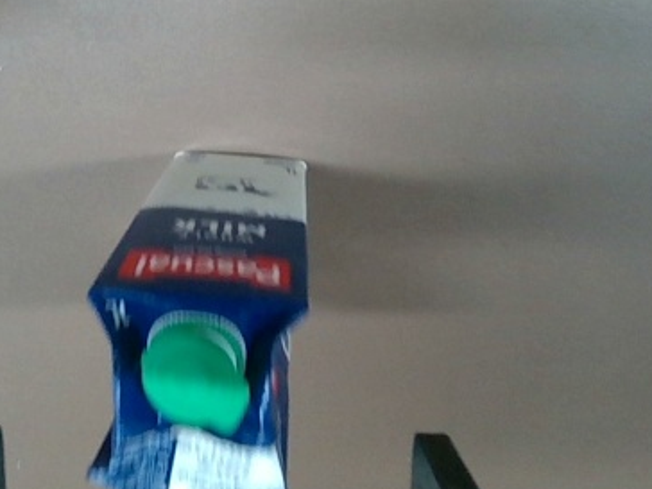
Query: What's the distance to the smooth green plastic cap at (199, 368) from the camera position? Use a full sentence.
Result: Seen from the camera, the smooth green plastic cap at (199, 368) lies at a depth of 21.0 cm.
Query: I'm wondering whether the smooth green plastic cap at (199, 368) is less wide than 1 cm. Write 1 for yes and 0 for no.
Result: 0
